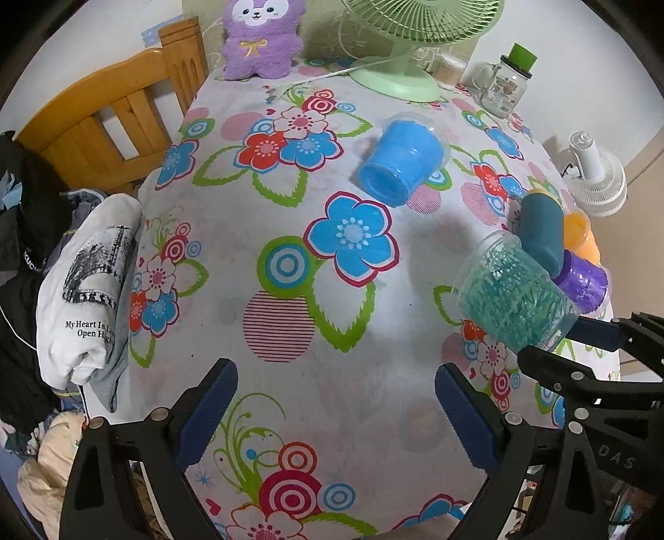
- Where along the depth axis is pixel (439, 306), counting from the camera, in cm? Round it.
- 22 centimeters or so.
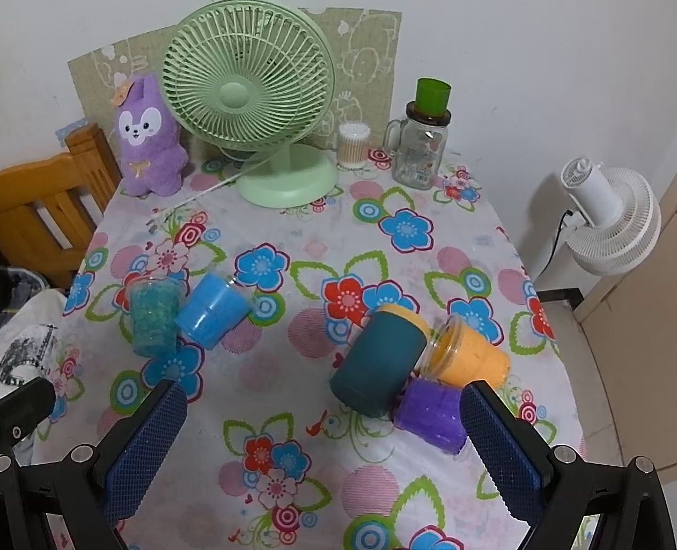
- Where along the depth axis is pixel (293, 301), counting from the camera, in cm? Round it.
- 40 centimeters or so.
